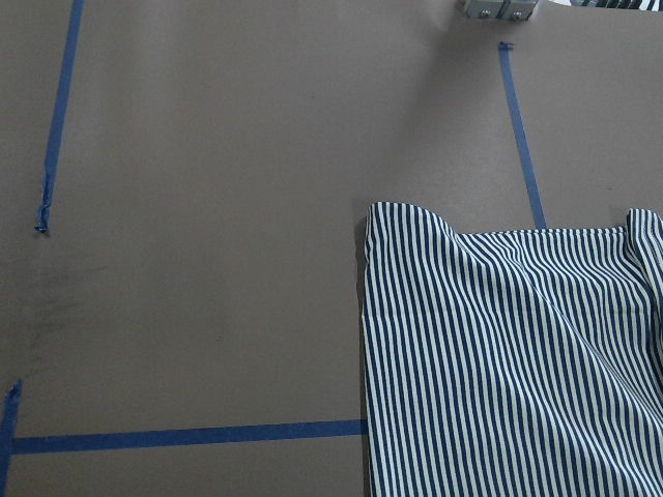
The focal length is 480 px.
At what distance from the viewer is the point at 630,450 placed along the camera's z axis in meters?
0.343

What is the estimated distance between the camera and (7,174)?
37.5cm

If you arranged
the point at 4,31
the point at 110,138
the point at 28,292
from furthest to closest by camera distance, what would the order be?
the point at 4,31 > the point at 110,138 > the point at 28,292

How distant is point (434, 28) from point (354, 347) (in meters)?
0.323

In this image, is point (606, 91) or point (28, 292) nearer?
point (28, 292)

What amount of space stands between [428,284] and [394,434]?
113 mm

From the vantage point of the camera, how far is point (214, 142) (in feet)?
1.323

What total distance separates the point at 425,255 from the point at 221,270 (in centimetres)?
15.8

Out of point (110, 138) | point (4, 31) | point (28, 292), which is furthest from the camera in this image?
point (4, 31)

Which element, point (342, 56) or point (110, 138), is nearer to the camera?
point (110, 138)

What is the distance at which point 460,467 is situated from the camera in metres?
0.331

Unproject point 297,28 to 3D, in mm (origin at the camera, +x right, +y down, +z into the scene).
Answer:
(-32, -211, 455)

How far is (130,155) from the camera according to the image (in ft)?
1.283

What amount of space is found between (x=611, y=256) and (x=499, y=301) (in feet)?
0.364

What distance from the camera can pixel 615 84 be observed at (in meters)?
0.471

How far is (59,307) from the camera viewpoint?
1.128ft

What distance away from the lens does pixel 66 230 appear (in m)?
0.364

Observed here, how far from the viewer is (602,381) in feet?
1.162

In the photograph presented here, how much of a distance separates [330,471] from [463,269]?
0.178 metres

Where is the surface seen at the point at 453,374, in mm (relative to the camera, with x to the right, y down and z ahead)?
(88, 90, 351)

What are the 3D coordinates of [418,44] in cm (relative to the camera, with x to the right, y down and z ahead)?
(8.3, -19.9, 46.3)

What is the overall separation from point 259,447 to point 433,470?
119mm
